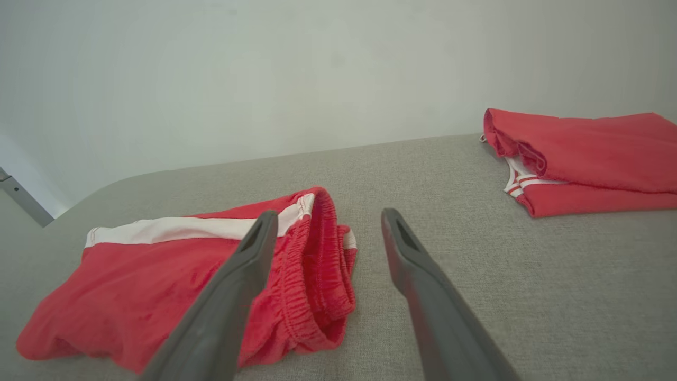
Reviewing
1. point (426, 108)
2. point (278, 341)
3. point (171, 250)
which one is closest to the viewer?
point (278, 341)

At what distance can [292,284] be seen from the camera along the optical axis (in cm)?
15.8

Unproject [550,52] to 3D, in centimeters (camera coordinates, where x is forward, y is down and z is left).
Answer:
(44.8, -29.1, -39.3)

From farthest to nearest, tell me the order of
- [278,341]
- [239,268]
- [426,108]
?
[426,108] → [278,341] → [239,268]

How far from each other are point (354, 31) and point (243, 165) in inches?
13.01

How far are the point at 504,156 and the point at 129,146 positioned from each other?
0.917 m

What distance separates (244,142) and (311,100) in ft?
0.697

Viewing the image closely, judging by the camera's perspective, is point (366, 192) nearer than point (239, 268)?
No

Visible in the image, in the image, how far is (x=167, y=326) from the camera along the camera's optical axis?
0.204m

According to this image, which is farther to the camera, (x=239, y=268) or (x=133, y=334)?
(x=133, y=334)

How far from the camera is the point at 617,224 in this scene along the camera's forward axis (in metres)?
0.205

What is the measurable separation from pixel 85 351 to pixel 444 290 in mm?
299

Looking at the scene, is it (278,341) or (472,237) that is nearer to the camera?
(278,341)

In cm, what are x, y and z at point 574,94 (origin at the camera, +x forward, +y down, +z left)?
(47.9, -22.9, -46.4)

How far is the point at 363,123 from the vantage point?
23.03 inches

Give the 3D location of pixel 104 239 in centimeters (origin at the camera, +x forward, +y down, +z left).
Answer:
(30.9, 3.4, 28.3)

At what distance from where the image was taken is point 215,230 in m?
0.267

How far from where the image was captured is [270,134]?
638 millimetres

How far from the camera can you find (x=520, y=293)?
17.9 centimetres

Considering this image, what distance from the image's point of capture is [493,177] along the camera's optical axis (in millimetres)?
284

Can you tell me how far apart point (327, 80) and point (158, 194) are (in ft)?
1.283

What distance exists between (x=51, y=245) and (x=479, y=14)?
2.608ft

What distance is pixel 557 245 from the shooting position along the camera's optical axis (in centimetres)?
20.2
